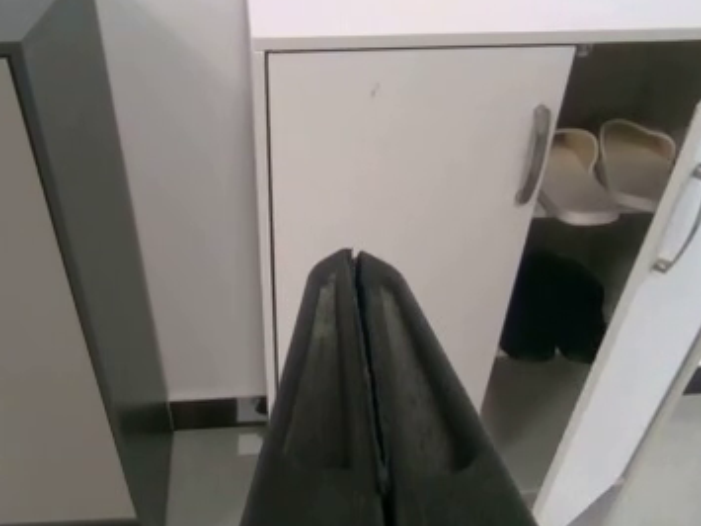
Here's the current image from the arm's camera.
**Question:** How long would a straight line from the spot at (514, 248) to the spot at (401, 101) be, in cm? A rough figure will do. Digits only.
**Answer:** 20

**Question:** I need to know if the spot at (338, 78) is closer than 40 centimetres to the camera. (Y/N)
**Answer:** N

**Question:** What is the distance between the camera and the spot at (451, 91), in cm? A rough figure will do. Digits only.
**Answer:** 56

**Question:** How far is the spot at (514, 248) from where the picture was taken, in cm? A rough figure will do. Digits only.
**Answer:** 66

**Question:** Which has the larger depth value, the spot at (314, 224) or the spot at (553, 287)?
**Answer:** spot at (553, 287)

**Question:** the depth at the spot at (401, 101), in cm? A rough figure will do. Digits only.
**Answer:** 55

**Question:** I want to know how far the spot at (151, 309) is from the camera. Measure in cm. A rough figure will do. Digits only.
**Answer:** 99

**Question:** How far apart, point to point, are the spot at (553, 287) and the spot at (151, 309), in cm? A rough figure will do. Digits only.
**Answer:** 60

